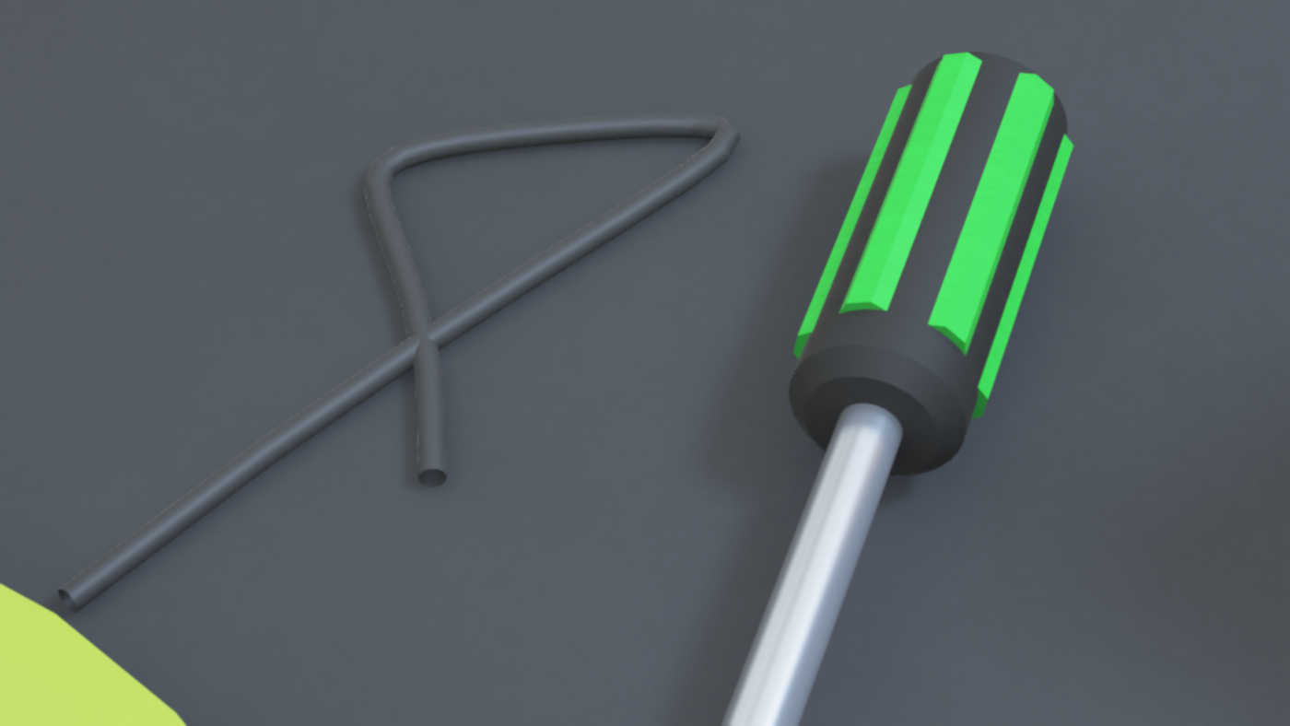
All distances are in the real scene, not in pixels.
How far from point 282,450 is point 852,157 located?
104 millimetres

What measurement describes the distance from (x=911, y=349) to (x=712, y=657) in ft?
0.159

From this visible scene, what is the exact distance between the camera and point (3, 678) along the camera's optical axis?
355 mm

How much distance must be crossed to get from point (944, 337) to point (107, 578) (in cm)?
11.6

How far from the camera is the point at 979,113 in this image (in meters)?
0.412

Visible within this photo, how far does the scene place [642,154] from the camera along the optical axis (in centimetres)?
44.3

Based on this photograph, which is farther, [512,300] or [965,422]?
[512,300]

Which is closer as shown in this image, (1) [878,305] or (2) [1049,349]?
(1) [878,305]

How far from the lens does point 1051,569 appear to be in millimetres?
386

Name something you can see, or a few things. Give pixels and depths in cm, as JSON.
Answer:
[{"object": "screwdriver", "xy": [906, 332], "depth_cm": 38.1}]

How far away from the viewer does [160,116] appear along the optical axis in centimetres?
44.9

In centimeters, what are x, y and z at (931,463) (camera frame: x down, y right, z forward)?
(1.4, 3.9, 38.8)

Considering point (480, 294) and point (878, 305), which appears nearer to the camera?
point (878, 305)

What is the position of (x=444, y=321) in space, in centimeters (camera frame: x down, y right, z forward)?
(-0.6, -2.9, 41.3)

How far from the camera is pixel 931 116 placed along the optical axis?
16.16 inches

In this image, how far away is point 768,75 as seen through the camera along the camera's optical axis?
1.497 ft

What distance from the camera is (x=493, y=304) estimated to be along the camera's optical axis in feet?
1.365

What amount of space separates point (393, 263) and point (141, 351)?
0.039m
